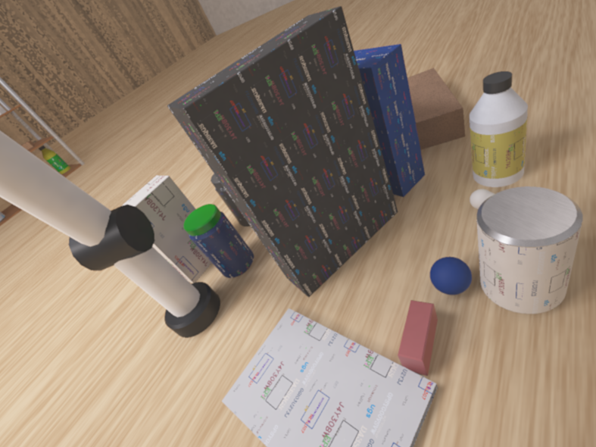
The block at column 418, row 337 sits 30 cm from the camera.
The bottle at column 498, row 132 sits 39 cm from the camera.
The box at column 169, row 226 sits 51 cm from the camera.
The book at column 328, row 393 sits 32 cm from the camera.
